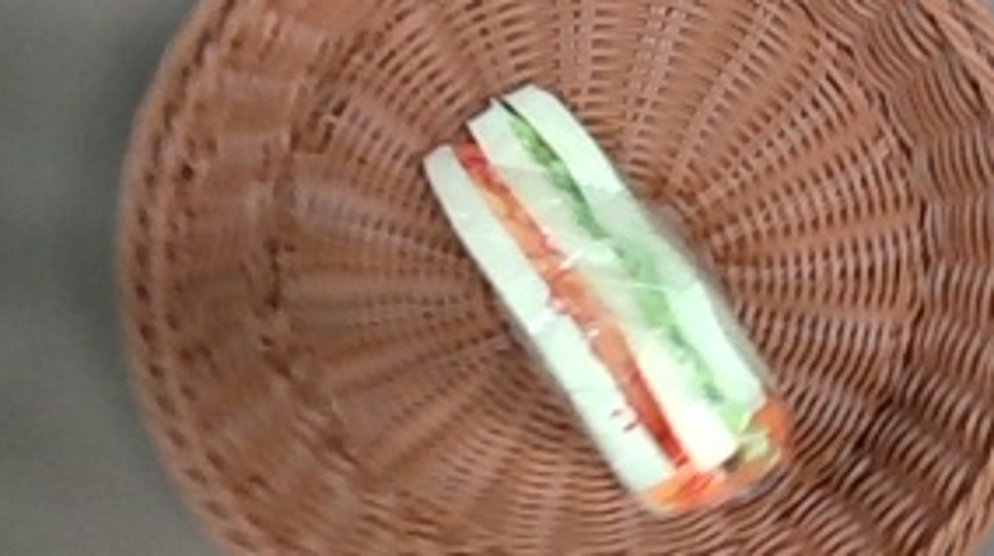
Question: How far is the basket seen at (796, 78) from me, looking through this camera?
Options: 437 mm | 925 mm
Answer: 437 mm

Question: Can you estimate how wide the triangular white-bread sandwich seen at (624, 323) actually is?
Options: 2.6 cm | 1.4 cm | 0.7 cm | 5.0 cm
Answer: 5.0 cm

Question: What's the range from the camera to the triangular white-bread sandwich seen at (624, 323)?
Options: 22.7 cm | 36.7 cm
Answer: 36.7 cm

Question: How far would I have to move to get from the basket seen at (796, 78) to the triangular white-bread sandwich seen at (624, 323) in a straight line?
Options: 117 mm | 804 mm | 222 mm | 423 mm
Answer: 117 mm

